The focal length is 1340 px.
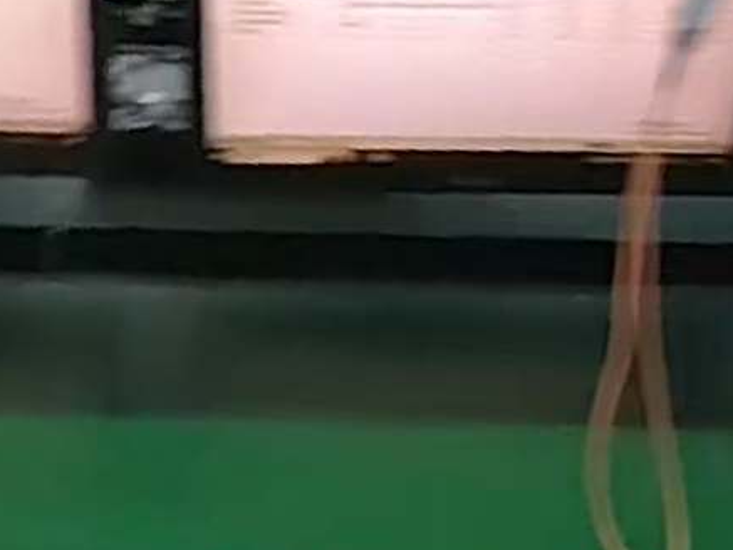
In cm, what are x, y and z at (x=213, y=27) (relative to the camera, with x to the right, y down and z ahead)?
(-9.0, -14.5, 77.8)

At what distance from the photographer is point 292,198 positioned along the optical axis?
0.86 metres

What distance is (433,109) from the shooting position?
82.5 centimetres

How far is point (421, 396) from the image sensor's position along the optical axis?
0.82m

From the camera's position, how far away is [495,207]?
80.3cm

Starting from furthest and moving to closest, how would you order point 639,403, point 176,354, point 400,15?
point 176,354 → point 400,15 → point 639,403

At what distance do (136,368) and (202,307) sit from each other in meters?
0.06

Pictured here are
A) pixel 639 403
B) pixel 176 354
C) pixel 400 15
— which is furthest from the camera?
pixel 176 354

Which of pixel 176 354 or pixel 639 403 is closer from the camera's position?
pixel 639 403

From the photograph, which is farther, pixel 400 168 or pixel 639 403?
pixel 400 168

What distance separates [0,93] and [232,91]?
143 millimetres

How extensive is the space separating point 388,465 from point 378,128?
8.10 inches

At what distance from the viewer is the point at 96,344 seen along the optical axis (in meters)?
0.87

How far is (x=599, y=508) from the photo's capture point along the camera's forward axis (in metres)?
0.56

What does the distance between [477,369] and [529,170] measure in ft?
0.40

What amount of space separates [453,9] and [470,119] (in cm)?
7.4

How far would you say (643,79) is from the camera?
2.658ft

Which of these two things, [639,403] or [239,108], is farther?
[239,108]

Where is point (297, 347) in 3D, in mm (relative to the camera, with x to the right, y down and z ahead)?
(-44, 46, 851)

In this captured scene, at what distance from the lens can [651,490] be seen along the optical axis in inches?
22.55

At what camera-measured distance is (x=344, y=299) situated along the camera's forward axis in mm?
845

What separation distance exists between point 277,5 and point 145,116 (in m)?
0.24

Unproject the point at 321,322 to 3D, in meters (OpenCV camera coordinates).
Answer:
(-0.029, 0.030, 0.848)
